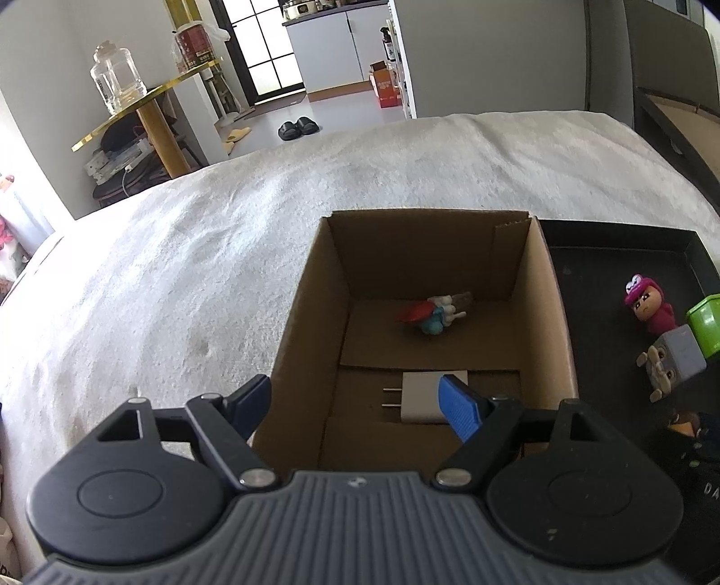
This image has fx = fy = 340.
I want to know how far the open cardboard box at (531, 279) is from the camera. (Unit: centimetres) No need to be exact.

20cm

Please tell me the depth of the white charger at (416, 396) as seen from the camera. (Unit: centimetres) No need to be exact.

21cm

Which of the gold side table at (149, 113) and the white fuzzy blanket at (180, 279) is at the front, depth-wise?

the white fuzzy blanket

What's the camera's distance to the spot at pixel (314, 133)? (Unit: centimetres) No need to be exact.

184cm

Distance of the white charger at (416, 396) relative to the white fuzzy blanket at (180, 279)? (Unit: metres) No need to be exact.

0.35m

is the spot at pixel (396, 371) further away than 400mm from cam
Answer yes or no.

no

